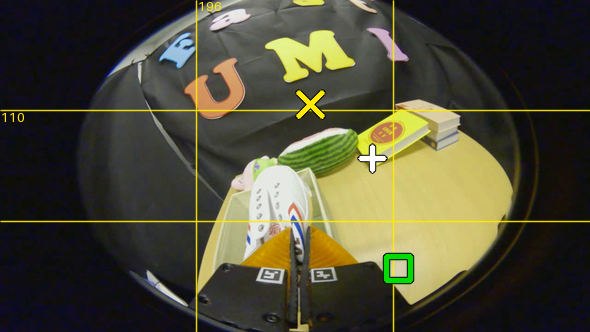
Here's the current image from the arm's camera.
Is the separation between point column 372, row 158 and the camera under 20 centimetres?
no
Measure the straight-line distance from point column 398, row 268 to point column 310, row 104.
Roughly 76.7 centimetres in a straight line.
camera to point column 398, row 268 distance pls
19.1 centimetres or so.
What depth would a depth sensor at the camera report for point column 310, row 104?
I'd say 65.8 centimetres.
